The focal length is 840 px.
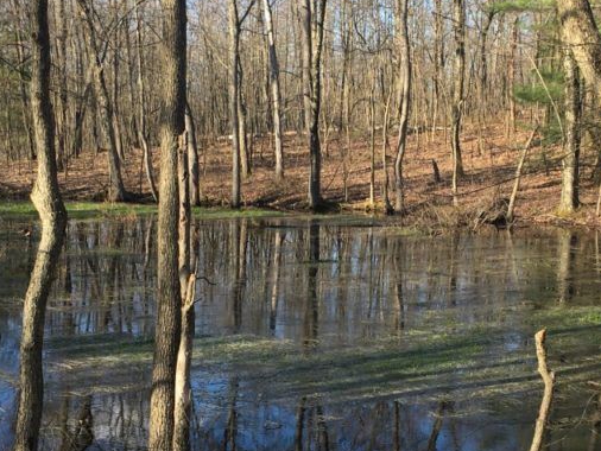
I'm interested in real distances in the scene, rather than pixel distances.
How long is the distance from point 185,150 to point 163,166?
0.47 metres

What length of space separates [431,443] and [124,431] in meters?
3.35

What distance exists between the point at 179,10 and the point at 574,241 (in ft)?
63.7

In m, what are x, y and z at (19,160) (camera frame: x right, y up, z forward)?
(-14.19, 3.24, 42.31)

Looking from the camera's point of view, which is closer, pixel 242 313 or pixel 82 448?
pixel 82 448

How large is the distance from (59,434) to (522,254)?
50.9 feet

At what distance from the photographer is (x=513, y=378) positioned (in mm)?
10838

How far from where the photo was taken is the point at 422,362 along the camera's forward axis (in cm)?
1153

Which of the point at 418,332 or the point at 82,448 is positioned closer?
the point at 82,448

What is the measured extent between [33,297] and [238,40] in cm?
2937

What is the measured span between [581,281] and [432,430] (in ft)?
31.5

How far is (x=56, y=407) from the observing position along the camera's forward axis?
9648 mm

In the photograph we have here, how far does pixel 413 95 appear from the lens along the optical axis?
50.6 metres

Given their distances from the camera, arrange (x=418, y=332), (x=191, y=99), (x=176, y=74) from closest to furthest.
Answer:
1. (x=176, y=74)
2. (x=418, y=332)
3. (x=191, y=99)

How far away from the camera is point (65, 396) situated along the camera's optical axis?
10.0m

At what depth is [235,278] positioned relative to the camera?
1810cm

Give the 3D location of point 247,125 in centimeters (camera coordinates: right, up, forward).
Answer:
(-294, 553, 4667)

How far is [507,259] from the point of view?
68.8 feet

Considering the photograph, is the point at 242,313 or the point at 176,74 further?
the point at 242,313

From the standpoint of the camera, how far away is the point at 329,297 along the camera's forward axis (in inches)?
635

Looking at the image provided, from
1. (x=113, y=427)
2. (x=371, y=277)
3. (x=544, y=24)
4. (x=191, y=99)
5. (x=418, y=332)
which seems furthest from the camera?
(x=191, y=99)

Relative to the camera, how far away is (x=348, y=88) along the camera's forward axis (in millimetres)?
53953

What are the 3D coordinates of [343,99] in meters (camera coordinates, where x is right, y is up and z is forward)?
(2.45, 7.14, 47.86)
